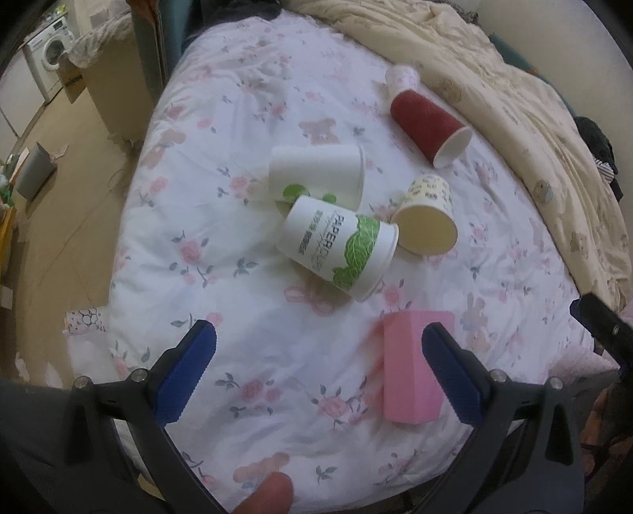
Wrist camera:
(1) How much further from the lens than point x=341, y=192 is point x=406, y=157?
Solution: 10.7 cm.
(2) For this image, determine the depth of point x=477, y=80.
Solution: 37.8 cm.
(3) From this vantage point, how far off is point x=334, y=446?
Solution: 16.2 cm.
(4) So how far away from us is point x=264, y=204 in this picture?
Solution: 23.4 cm.
